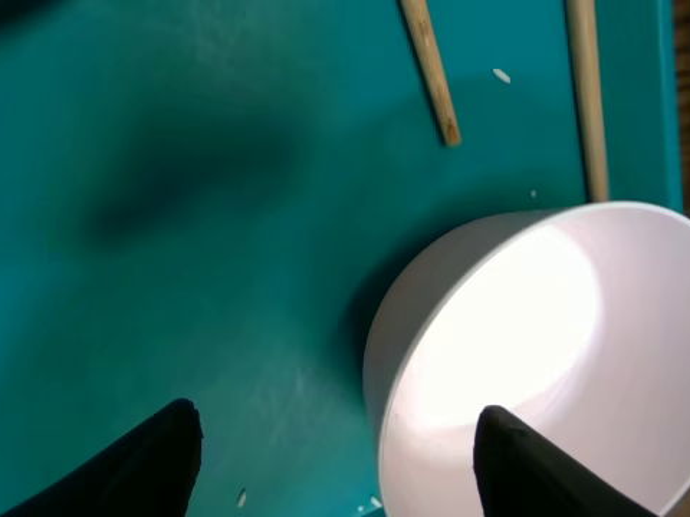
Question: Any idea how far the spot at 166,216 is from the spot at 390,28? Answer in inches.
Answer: Between the spot at 166,216 and the spot at 390,28, the distance is 3.3 inches.

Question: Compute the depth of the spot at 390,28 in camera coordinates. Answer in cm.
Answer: Relative to the camera, the spot at 390,28 sits at a depth of 13.4 centimeters.

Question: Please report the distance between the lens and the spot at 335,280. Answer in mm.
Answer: In this image, the depth of the spot at 335,280 is roughly 149 millimeters.

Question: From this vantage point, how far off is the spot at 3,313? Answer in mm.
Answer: In camera coordinates, the spot at 3,313 has a depth of 125 millimeters.

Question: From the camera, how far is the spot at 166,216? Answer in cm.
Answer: The z-distance from the camera to the spot at 166,216 is 13.0 centimeters.

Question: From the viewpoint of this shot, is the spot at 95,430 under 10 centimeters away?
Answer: no

